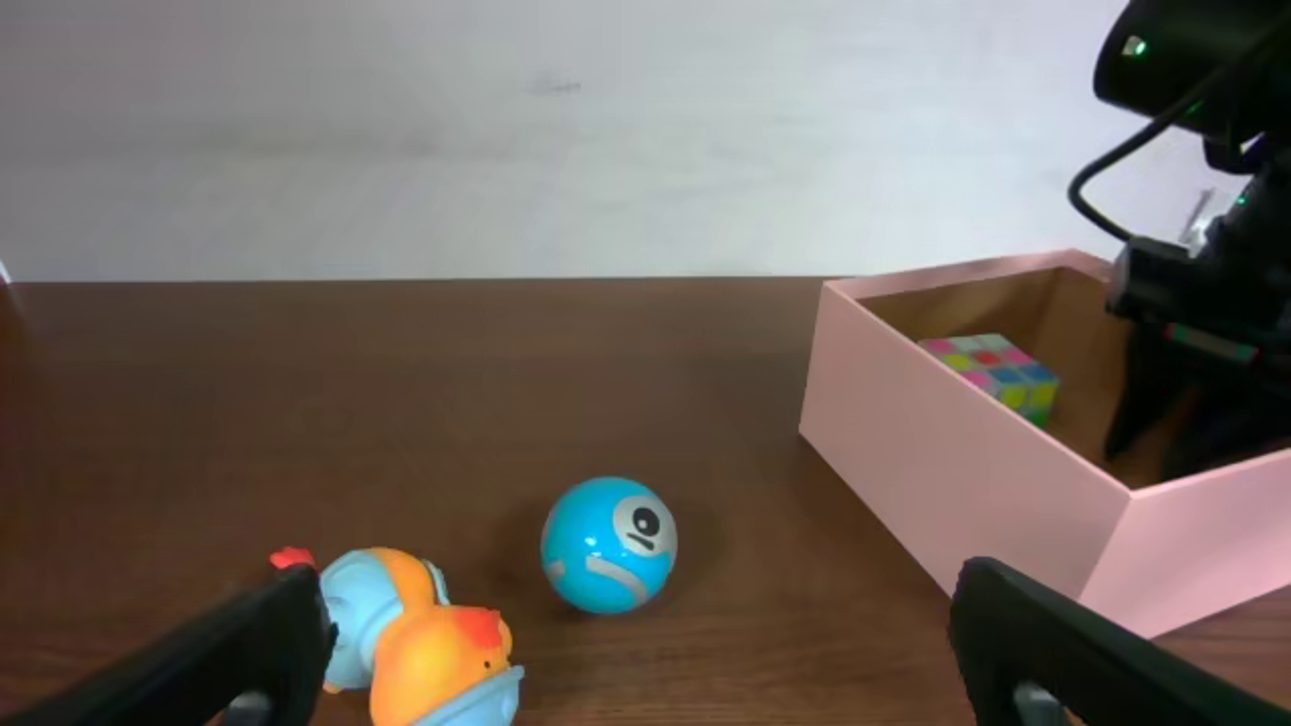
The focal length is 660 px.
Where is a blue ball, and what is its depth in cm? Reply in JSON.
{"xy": [612, 527], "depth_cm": 26.2}
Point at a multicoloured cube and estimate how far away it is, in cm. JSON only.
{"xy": [983, 355], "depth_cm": 37.7}
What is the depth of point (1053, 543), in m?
0.251
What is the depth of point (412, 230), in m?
0.588
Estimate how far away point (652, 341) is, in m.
0.513
